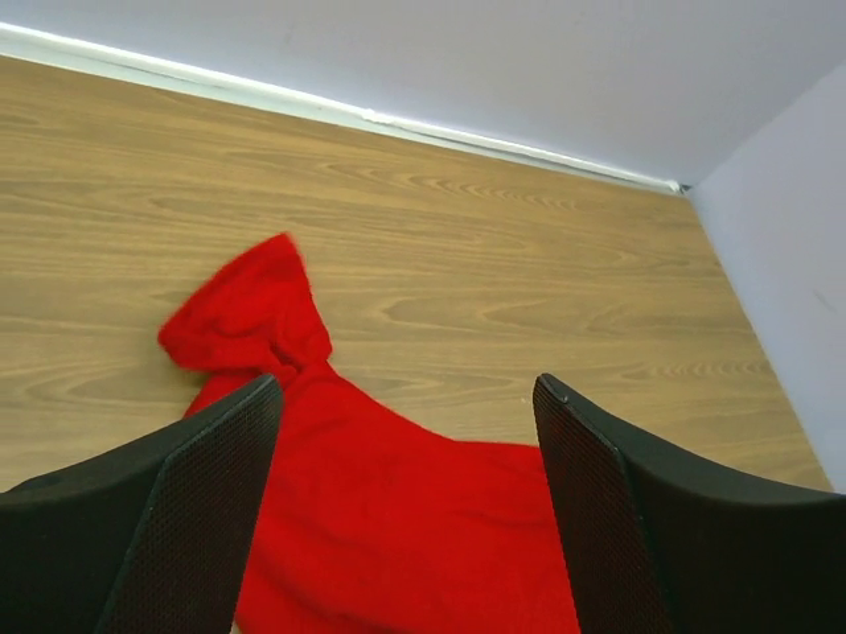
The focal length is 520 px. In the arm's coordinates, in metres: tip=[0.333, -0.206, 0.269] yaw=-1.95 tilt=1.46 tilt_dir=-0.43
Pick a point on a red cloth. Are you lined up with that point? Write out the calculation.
Red cloth: pixel (398, 527)
Where the gripper would land if lowered vertically: (263, 533)
Offset right in the picture ≈ 0.097 m
Offset up in the picture ≈ 0.010 m
Picture right, in the arm's axes = (cos(yaw), sin(yaw)) = (cos(-1.95), sin(-1.95)) = (-0.370, -0.929)
Picture up, in the arm's axes = (-sin(yaw), cos(yaw)) = (0.929, -0.370)
Move = offset right · picture right + offset up · picture up = 0.097 · (-0.370, -0.929) + 0.010 · (0.929, -0.370) = (-0.027, -0.094) m
Target = tip + move = (0.333, -0.206) + (-0.027, -0.094) = (0.306, -0.300) m
Length of the move = √((-0.027)² + (-0.094)²) = 0.098 m
Lined up (within 0.02 m)? 0.098 ≥ 0.02, so no
